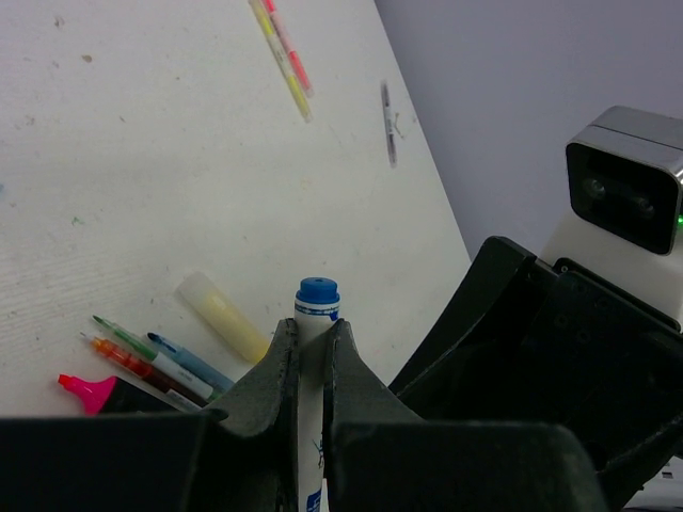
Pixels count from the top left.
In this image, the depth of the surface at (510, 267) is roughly seven inches.
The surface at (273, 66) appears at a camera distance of eighteen inches.
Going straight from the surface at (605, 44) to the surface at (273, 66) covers nineteen inches.
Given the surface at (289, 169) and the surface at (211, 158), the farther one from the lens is the surface at (289, 169).
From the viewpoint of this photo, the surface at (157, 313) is eleven inches away.
